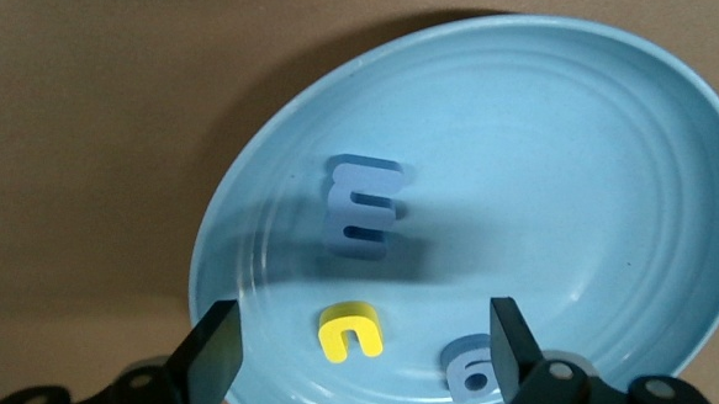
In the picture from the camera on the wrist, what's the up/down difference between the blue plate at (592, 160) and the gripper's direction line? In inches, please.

Just 1.9 in up.

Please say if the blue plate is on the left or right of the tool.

That's right.

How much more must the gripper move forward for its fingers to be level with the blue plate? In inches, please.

0.6 in more.

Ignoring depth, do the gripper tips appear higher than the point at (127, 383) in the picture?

Yes.

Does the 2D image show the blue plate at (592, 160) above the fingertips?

Yes.

